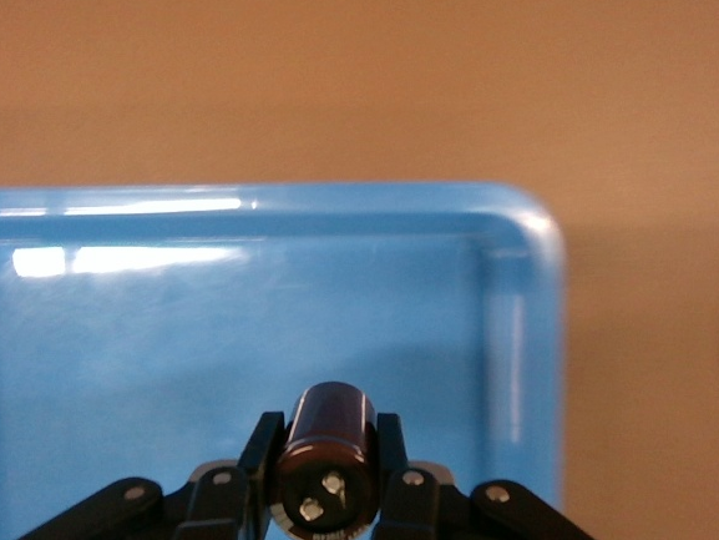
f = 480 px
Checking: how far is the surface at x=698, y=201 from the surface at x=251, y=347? Approx. 259 millimeters
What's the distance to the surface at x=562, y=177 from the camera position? Approx. 263 millimeters
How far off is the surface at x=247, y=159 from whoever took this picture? Approx. 253 millimeters
